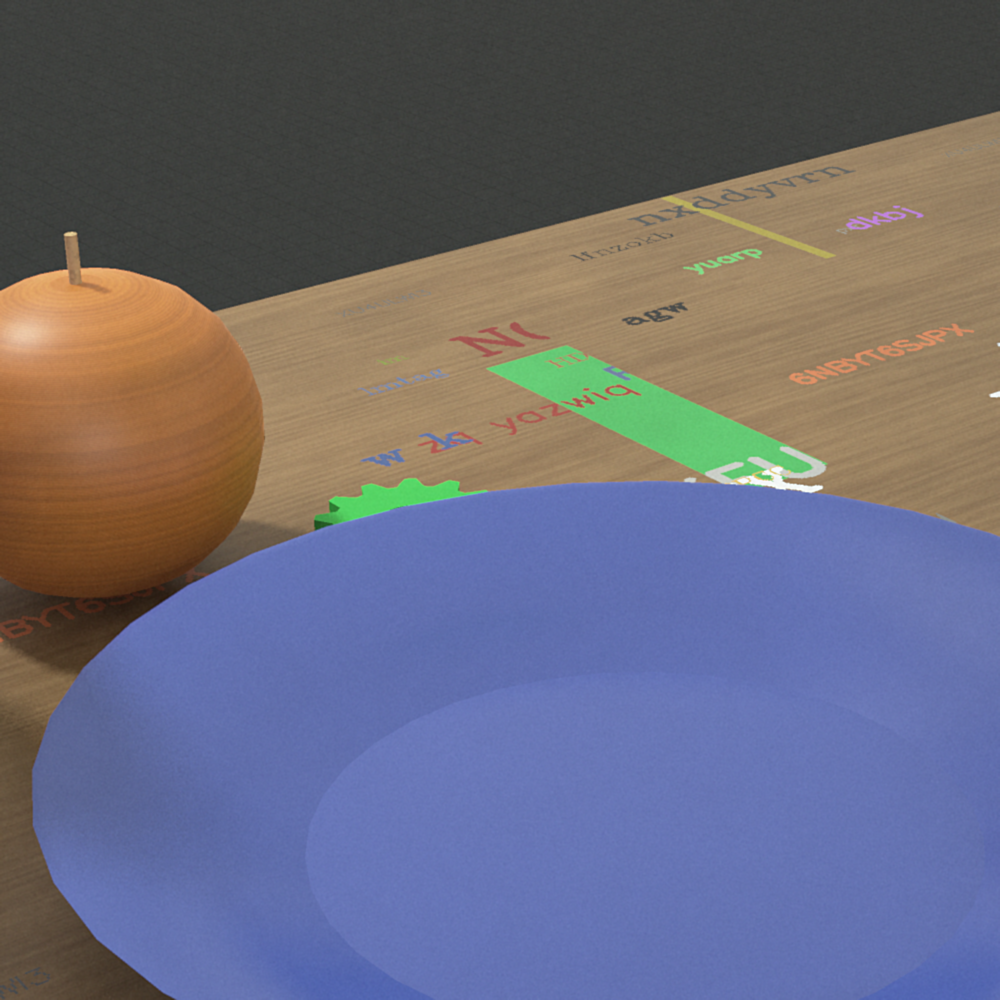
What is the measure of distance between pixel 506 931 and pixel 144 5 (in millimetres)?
3483

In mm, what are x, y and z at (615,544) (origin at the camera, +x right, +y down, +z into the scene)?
(23, 9, 482)

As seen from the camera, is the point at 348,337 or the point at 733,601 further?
the point at 348,337

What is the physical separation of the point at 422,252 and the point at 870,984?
228.4cm

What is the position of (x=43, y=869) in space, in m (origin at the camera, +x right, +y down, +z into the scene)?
(-0.077, 0.062, 0.414)

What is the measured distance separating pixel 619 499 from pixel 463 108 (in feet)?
8.869

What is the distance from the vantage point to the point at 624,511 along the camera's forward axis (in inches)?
19.15

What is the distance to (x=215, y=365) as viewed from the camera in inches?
19.11

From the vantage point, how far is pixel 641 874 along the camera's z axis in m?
0.400

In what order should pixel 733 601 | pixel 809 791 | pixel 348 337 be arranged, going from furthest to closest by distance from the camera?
1. pixel 348 337
2. pixel 733 601
3. pixel 809 791

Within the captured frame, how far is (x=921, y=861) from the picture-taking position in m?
0.401

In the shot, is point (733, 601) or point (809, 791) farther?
point (733, 601)

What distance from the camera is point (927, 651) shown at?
17.77 inches

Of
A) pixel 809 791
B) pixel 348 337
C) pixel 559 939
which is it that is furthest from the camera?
pixel 348 337

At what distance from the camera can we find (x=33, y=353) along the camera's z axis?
47.2 cm

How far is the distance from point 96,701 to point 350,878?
5.5cm

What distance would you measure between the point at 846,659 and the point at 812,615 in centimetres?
1.3

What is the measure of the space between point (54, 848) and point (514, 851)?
7.8 centimetres

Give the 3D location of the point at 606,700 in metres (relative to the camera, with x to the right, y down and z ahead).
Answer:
(0.020, 0.037, 0.453)

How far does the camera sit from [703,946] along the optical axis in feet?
1.249

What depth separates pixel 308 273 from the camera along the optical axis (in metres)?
2.573

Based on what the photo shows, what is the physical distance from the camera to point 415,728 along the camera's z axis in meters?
0.445
